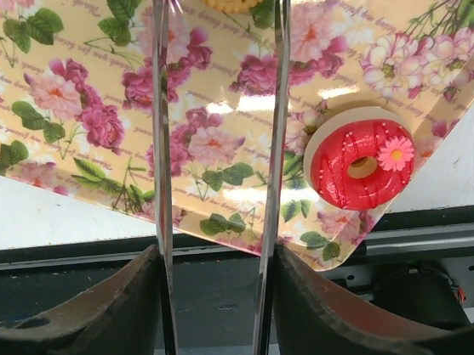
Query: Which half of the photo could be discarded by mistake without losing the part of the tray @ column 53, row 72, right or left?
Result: right
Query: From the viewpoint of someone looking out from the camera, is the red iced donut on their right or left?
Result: right
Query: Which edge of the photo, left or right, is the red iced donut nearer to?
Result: right
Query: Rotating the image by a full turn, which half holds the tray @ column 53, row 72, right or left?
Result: left
